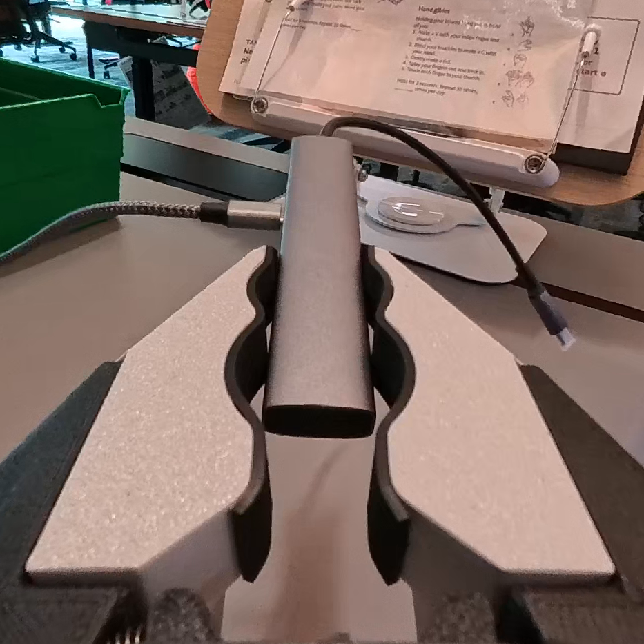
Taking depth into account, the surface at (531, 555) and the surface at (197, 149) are 651 millimetres apart.
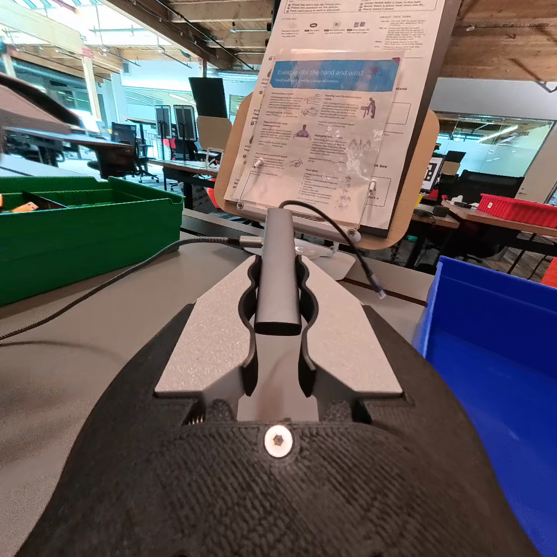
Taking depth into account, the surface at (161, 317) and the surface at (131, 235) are 157 millimetres apart.
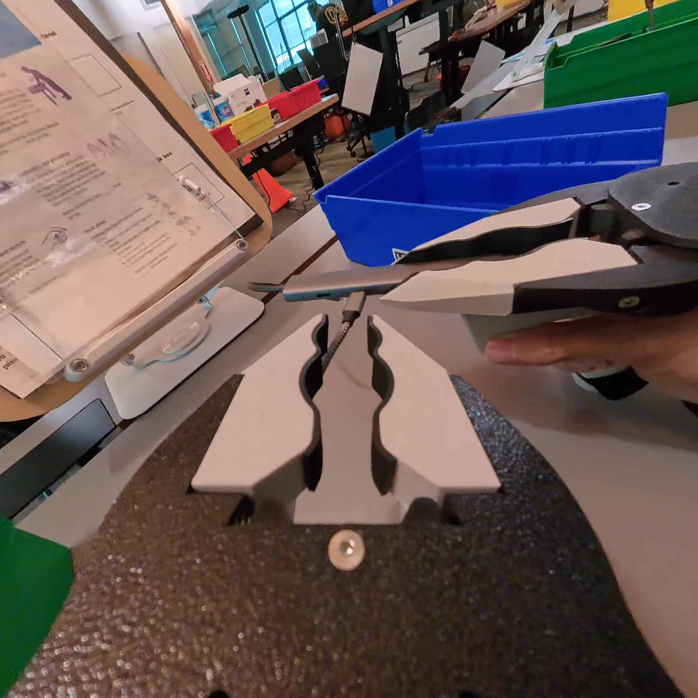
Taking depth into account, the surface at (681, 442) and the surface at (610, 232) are 134 millimetres apart.
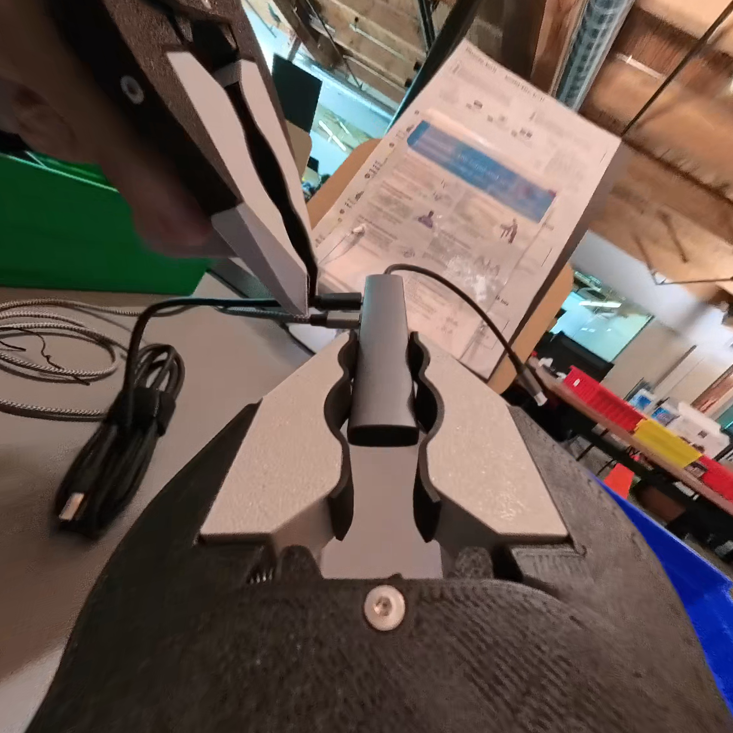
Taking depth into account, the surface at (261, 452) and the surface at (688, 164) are 5944 millimetres apart.
